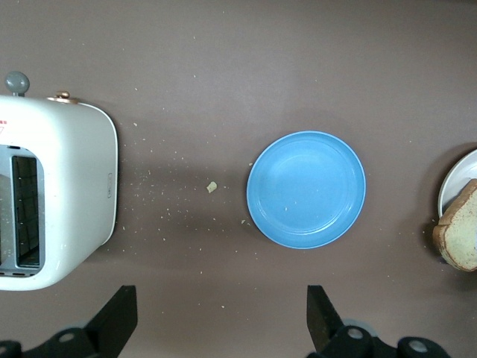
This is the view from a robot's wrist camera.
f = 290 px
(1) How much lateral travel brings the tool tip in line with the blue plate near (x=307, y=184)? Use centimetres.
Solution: 12.2 centimeters right.
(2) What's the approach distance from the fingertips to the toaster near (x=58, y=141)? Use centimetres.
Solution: ~15.0 centimeters.
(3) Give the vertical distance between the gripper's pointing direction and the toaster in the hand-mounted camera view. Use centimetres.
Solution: 9.3 centimeters up.
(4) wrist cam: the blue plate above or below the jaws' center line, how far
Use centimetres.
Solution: 3.0 centimeters up.
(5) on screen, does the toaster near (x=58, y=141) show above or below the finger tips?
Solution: Above.
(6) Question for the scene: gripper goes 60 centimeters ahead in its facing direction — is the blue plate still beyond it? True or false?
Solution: False.
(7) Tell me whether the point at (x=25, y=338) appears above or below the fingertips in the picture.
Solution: Below.
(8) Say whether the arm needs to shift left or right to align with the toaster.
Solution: Left.
